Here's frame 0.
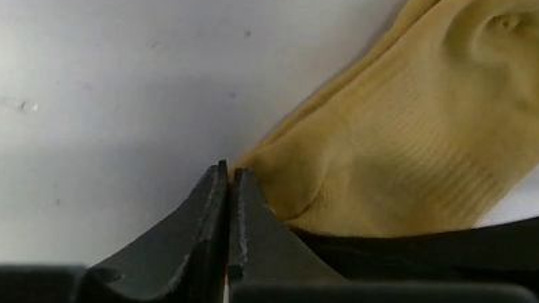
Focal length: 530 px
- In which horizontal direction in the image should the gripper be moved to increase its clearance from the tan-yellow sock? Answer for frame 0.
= left
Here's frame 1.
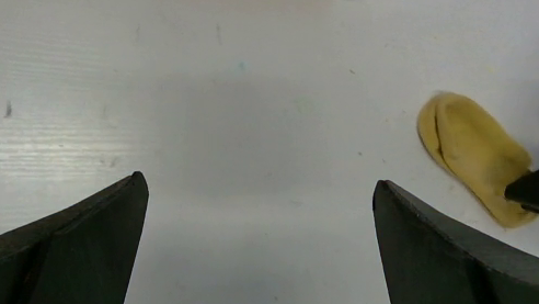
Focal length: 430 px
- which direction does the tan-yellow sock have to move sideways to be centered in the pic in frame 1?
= left
